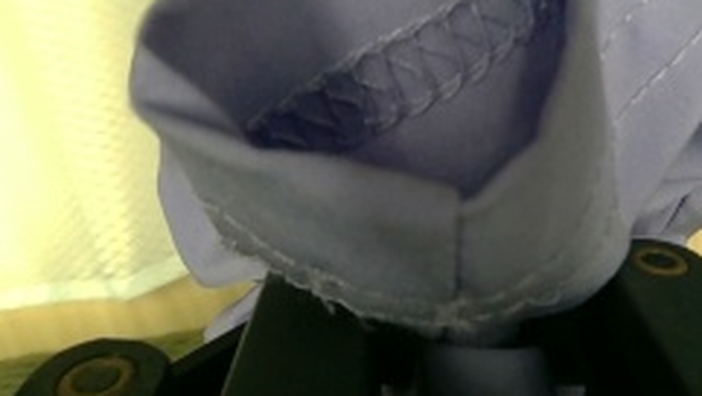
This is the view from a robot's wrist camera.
1. Does the point at (85, 45) or the point at (377, 327) sit farther from the camera? Answer in a sentence.
Measured from the camera, the farther of the point at (85, 45) and the point at (377, 327) is the point at (85, 45).
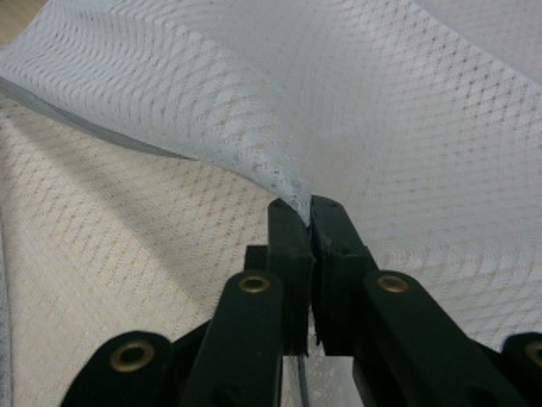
2. Does the point at (319, 323) or the point at (210, 299) sit farther from the camera? Answer in a sentence.
Measured from the camera, the farther of the point at (319, 323) and the point at (210, 299) is the point at (210, 299).
